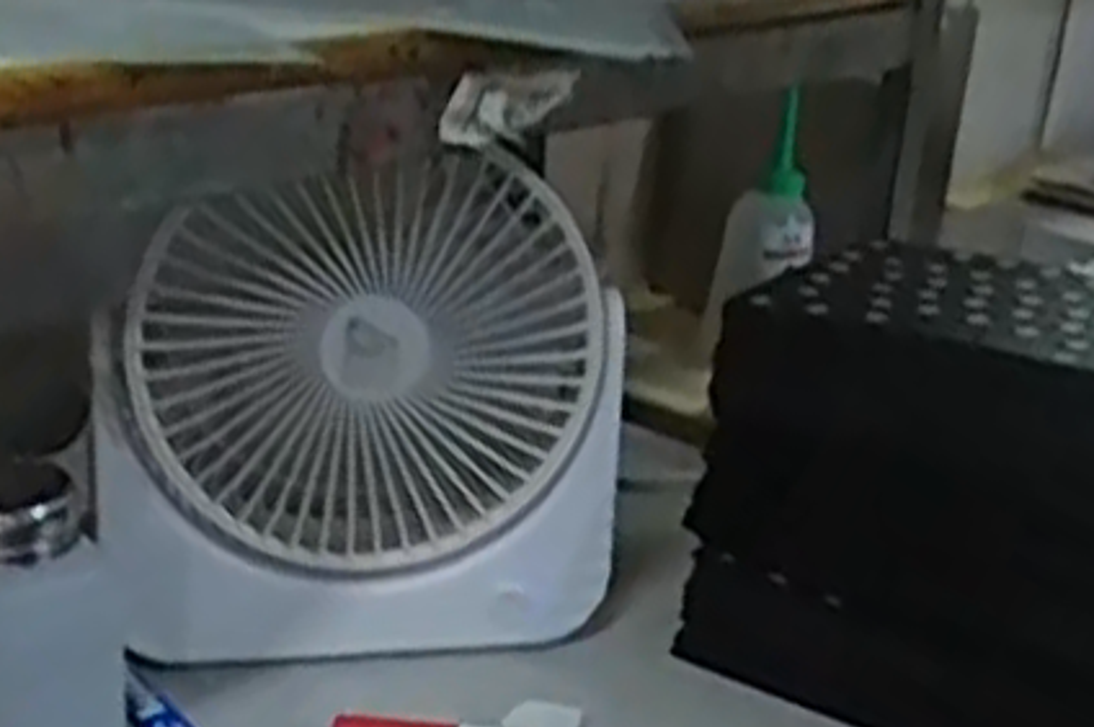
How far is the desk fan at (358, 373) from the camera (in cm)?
60.6
